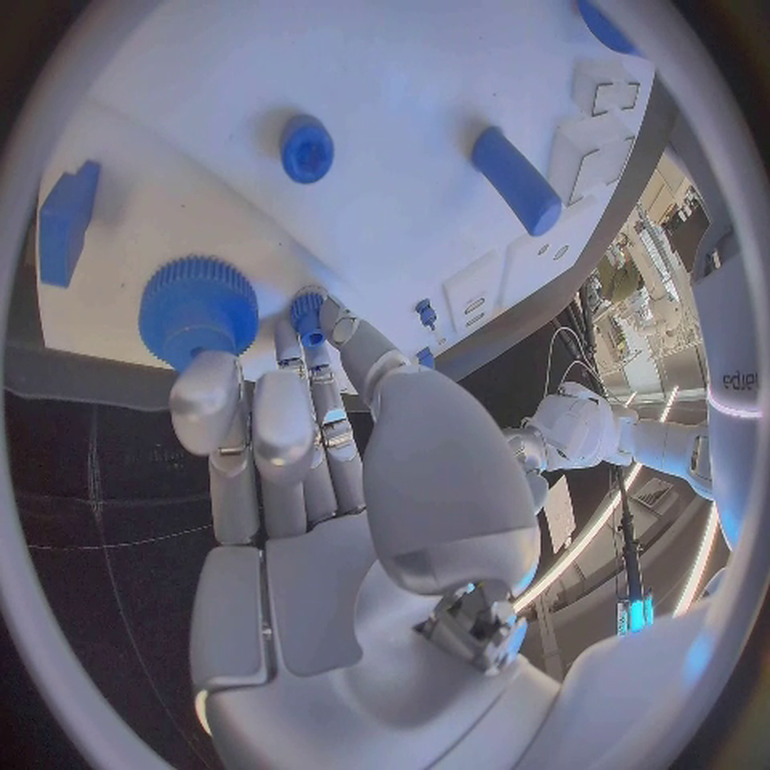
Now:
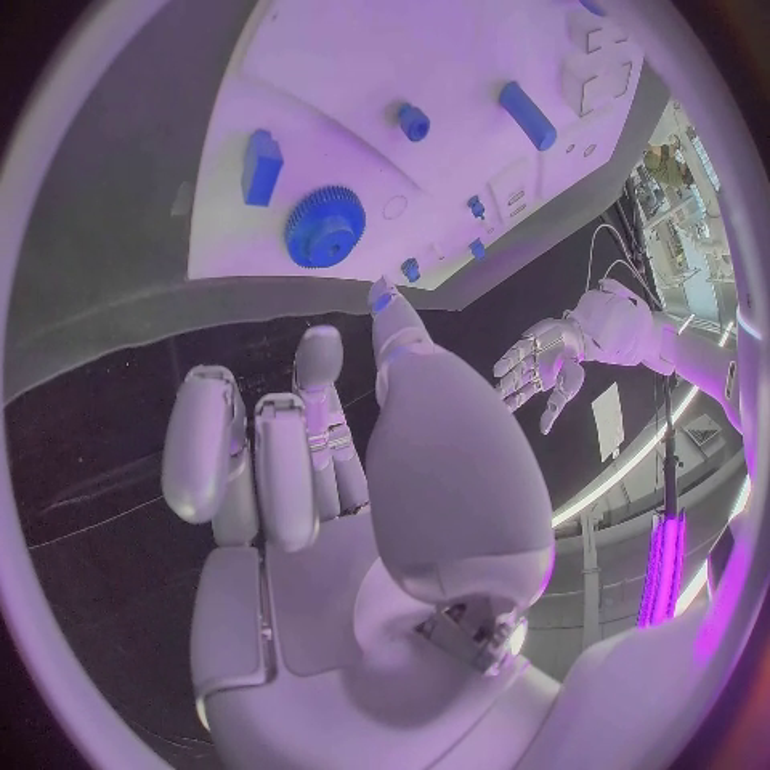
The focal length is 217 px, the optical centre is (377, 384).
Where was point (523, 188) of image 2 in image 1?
[484, 295]
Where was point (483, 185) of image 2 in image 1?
[437, 288]
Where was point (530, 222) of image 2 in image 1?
[484, 332]
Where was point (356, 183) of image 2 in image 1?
[241, 256]
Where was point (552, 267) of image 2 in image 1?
[500, 374]
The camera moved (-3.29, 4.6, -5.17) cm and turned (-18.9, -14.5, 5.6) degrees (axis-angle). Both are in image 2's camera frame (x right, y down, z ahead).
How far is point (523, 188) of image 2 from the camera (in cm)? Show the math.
In image 1: (484, 295)
Lens distortion: too large to triangulate
Depth: about 18.3 cm
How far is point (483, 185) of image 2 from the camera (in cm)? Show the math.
In image 1: (437, 288)
Lens distortion: too large to triangulate
Depth: about 17.4 cm
